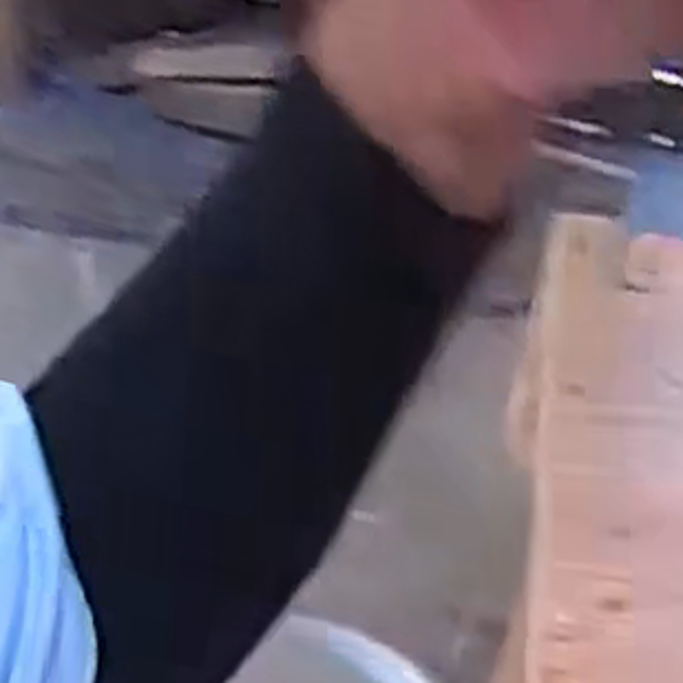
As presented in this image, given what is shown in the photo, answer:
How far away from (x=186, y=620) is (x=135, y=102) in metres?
0.567

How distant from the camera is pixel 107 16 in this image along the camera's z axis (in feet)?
3.053

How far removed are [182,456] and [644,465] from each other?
28.5 centimetres

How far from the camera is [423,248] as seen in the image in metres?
0.334

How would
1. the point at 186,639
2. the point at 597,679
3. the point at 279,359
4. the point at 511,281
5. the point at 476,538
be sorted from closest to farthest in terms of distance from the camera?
the point at 279,359 → the point at 186,639 → the point at 597,679 → the point at 511,281 → the point at 476,538

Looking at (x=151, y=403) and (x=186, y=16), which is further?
(x=186, y=16)

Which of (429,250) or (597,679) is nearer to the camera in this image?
(429,250)

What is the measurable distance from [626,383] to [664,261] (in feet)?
0.237

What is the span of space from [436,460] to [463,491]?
0.090ft

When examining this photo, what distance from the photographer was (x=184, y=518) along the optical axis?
40.3cm

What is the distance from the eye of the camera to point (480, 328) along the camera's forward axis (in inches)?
36.19

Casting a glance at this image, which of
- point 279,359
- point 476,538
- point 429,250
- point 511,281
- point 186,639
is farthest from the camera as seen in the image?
point 476,538

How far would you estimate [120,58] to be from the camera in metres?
0.924

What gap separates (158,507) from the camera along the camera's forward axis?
403 mm

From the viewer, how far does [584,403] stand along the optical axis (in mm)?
635

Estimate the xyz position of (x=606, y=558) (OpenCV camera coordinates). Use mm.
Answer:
(104, 85, 585)

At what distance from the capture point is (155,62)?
91.8 cm

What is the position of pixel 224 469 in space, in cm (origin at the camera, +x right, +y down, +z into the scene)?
(-3.1, 3.3, 39.4)

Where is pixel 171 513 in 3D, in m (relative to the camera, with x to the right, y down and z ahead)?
(-0.045, 0.046, 0.404)

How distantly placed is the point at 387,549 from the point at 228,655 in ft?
2.231

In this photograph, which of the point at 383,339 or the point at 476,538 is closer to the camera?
the point at 383,339

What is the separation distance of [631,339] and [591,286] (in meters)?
0.033

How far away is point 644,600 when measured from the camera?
575 mm
